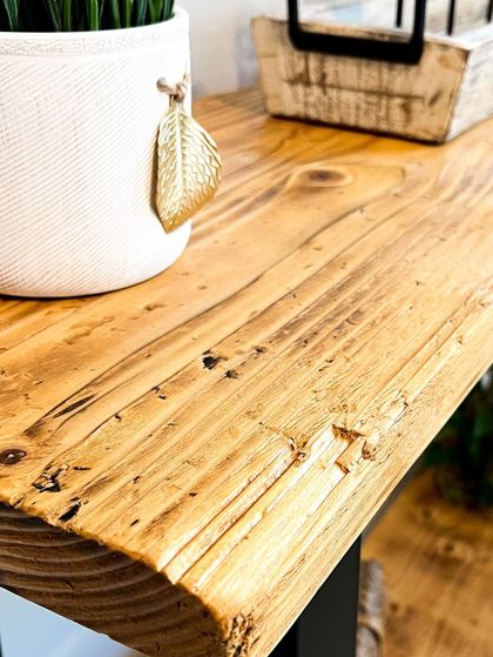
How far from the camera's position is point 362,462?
34 centimetres

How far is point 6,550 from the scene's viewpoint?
313 mm

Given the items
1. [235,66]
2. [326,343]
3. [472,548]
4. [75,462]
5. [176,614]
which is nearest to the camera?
[176,614]

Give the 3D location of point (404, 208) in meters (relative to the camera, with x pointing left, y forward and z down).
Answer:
(-0.10, 0.57, -0.07)

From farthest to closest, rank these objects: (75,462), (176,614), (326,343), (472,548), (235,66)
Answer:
(472,548), (235,66), (326,343), (75,462), (176,614)

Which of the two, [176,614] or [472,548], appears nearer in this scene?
[176,614]

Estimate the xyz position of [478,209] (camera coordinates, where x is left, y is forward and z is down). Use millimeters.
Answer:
(-144, 572, -73)

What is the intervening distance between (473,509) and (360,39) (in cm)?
108

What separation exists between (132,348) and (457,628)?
42.7 inches

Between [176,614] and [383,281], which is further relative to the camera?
[383,281]

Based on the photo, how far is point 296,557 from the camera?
0.96 ft

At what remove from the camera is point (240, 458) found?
0.32 m

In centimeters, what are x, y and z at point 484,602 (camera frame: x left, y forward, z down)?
(-37, 139, 43)

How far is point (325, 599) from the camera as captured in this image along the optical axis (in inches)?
15.3

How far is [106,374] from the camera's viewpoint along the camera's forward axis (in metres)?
0.38

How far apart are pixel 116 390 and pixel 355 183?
30cm

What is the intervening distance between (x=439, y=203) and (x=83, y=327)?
26 centimetres

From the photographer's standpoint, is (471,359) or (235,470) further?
(471,359)

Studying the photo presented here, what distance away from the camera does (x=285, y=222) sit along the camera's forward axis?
55 centimetres

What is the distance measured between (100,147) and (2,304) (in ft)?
0.30

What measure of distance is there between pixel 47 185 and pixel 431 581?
3.85ft

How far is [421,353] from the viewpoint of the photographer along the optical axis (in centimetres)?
40

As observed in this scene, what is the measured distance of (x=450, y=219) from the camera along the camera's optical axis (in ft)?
1.82
